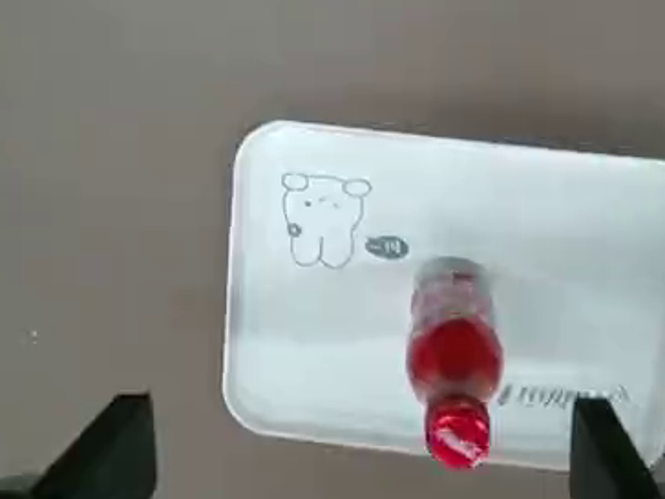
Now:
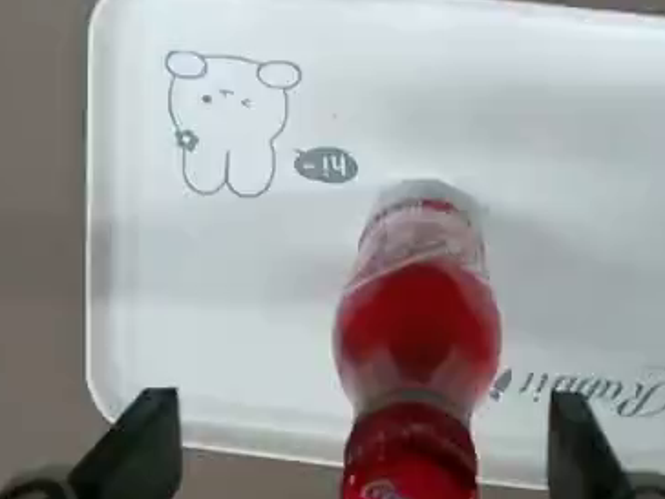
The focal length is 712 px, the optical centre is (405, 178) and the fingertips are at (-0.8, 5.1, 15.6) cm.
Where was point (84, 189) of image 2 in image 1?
[226, 262]
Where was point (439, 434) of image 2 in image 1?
[472, 408]
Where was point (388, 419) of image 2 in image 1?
[445, 400]
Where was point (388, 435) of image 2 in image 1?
[445, 408]
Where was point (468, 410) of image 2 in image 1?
[486, 400]
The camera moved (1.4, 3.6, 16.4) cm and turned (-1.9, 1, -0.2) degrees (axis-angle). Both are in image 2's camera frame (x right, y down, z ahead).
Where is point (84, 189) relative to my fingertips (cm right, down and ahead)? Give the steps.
Same point in image 1: (226, 262)
Lens distortion: small
Without the rotation = (226, 262) rotated by (1.9, -1, 0.2) degrees = (213, 238)
Shift in x = 213 - 84 = 129 px
Pixels from centre = 213 - 405 = -192 px
Depth = (focal length × move right - pixels from centre × move ahead) / shift = (712 × 1.4 - (-192) × 16.4) / 129 = (996.8 - (-3148.8)) / 129 = 4145.6 / 129 = 32.1 cm
Right of the camera = (x - centre x) × depth / focal length = (84 - 405) × 32.1 / 712 = -14.5 cm
Down from the camera = (y - centre y) × depth / focal length = (189 - 178) × 32.1 / 712 = 0.5 cm
Offset = (right, down, depth) - fingertips = (-14.5, 0.5, 32.1) - (-0.8, 5.1, 15.6) = (-13.7, -4.6, 16.5) cm
Is that point where the fingertips would close? no
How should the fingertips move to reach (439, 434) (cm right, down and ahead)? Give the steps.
Same point in image 1: (472, 408)
Lens distortion: small
Without the rotation = (472, 408) rotated by (1.9, -1, 0.2) degrees = (458, 382)
Shift in y = 382 - 434 = -52 px
Pixels from centre = 382 - 178 = 204 px
Depth = (focal length × move down - pixels from centre × move ahead) / shift = (712 × 3.6 - 204 × 16.4) / (-52) = (2563.2 - 3345.6) / (-52) = -782.4 / (-52) = 15.0 cm
Right of the camera = (x - centre x) × depth / focal length = (439 - 405) × 15.0 / 712 = 0.7 cm
Down from the camera = (y - centre y) × depth / focal length = (434 - 178) × 15.0 / 712 = 5.4 cm
Offset = (right, down, depth) - fingertips = (0.7, 5.4, 15.0) - (-0.8, 5.1, 15.6) = (1.5, 0.3, -0.6) cm
Is that point where the fingertips would close? yes
